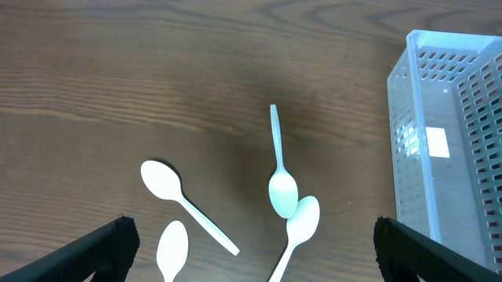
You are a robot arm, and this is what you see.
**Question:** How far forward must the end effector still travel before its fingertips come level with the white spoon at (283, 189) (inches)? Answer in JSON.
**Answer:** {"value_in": 7.7}

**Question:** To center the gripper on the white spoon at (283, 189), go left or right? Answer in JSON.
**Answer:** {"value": "right"}

